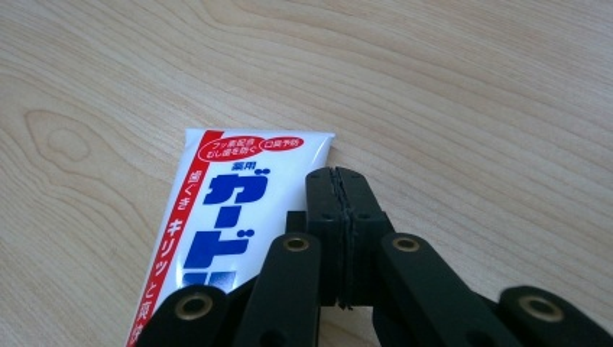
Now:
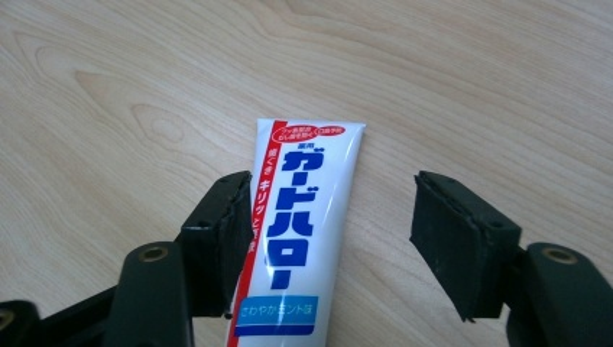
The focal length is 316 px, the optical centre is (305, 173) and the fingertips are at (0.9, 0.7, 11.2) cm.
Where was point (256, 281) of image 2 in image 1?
out of view
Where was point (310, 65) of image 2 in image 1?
[266, 59]
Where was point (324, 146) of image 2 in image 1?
[270, 166]
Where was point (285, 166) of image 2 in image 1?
[209, 198]
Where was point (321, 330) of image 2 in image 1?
out of view
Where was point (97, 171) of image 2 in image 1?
out of view
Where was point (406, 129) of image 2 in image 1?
[392, 140]
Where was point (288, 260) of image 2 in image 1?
out of view
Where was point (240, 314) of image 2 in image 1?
out of view
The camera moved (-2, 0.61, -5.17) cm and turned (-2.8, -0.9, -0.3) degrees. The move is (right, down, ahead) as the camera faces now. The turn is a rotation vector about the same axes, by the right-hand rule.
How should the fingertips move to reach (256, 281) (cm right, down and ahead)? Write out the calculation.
Match in image 1: out of view, so can't triangulate
Depth by eye ~ 12.9 cm
Right of the camera = (x - centre x) * depth / focal length = (256 - 305) * 12.9 / 316 = -2.0 cm
Down from the camera = (y - centre y) * depth / focal length = (281 - 173) * 12.9 / 316 = 4.4 cm
From the fingertips = (right, down, depth) - fingertips = (-2.0, 4.4, 12.9) - (0.9, 0.7, 11.2) = (-2.9, 3.7, 1.7) cm
Would the fingertips close on that exact spot? no
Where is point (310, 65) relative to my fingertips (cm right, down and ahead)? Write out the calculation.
Match in image 1: (266, 59)
Lens distortion: small
With the camera's turn undone = (266, 59) rotated by (2.8, 0.9, 0.3) degrees = (271, 41)
Parallax in x = 271 - 310 = -39 px
Pixels from centre = 271 - 305 = -34 px
Depth = (focal length * move right - pixels from centre * move ahead) / parallax = (316 * (-2) - (-34) * (-5.17)) / (-39) = (-632 - 175.78) / (-39) = -807.78 / (-39) = 20.7 cm
Right of the camera = (x - centre x) * depth / focal length = (310 - 305) * 20.7 / 316 = 0.3 cm
Down from the camera = (y - centre y) * depth / focal length = (65 - 173) * 20.7 / 316 = -7.1 cm
From the fingertips = (right, down, depth) - fingertips = (0.3, -7.1, 20.7) - (0.9, 0.7, 11.2) = (-0.6, -7.8, 9.5) cm
Would the fingertips close on that exact spot? no
